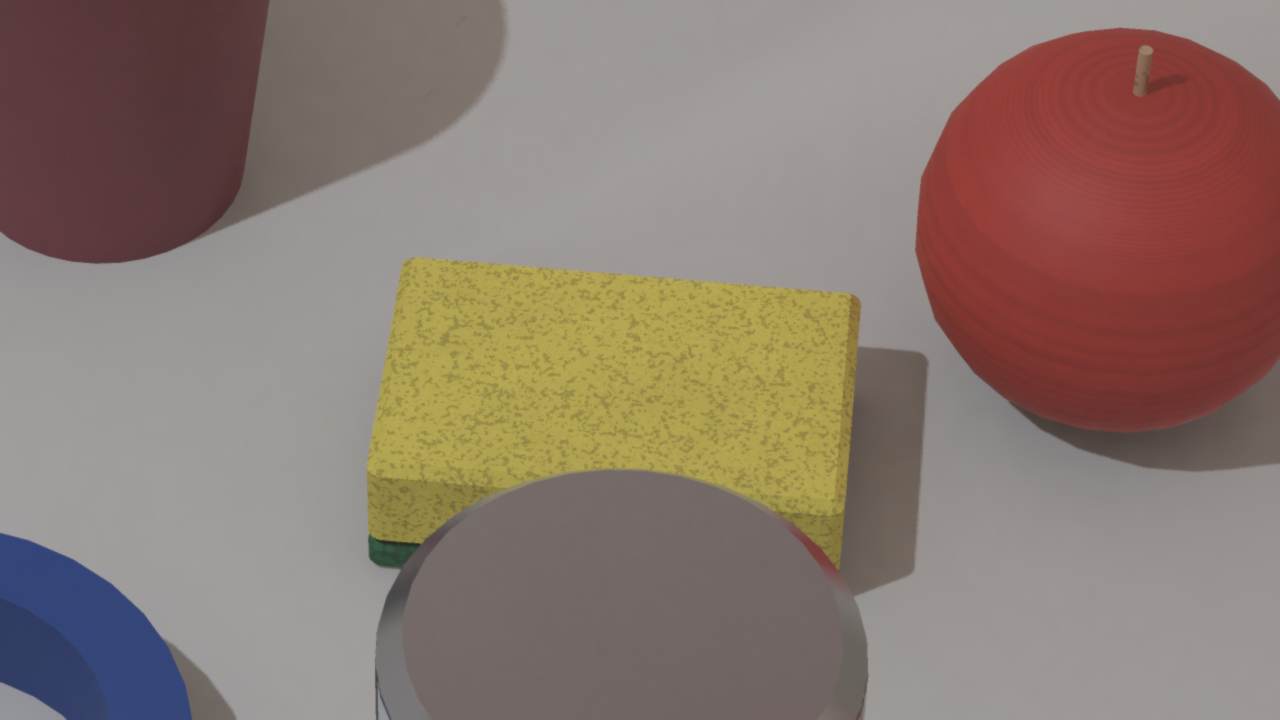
Find the distance between the spot at (64, 714) and the sponge at (607, 391). Measure in inches. Answer: 4.5 in
What distance is the sponge at (607, 391) from the camera at (inches)? Answer: 33.7 in
Do you think the spot at (705, 373) or the spot at (785, 651) is closer to the camera? Answer: the spot at (785, 651)
What's the depth of the spot at (590, 339) in this frame (inches)? Answer: 34.1 in
